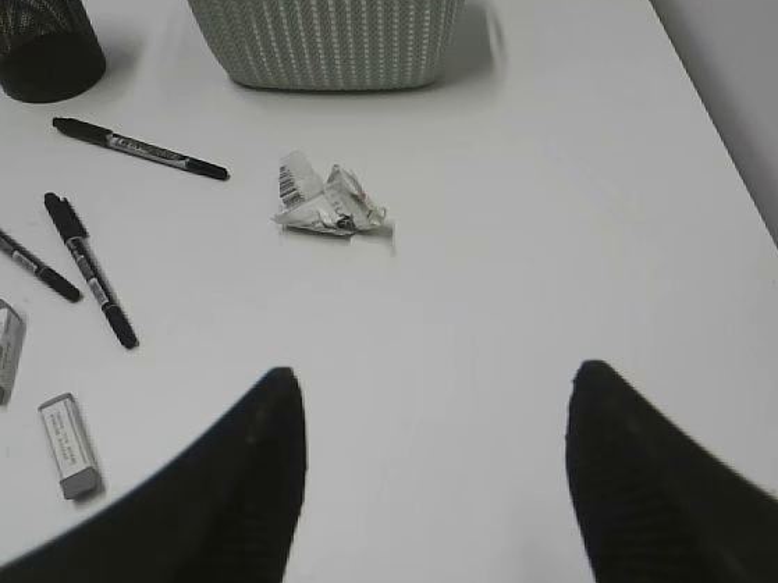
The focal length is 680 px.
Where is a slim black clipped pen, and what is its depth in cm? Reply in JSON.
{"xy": [10, 246], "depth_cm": 41.4}
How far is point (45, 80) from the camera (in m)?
0.493
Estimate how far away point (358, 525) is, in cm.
32.8
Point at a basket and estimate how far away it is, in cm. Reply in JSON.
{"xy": [316, 29], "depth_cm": 46.7}
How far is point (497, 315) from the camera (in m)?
0.402
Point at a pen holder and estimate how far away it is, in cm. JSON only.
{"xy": [50, 52], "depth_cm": 48.2}
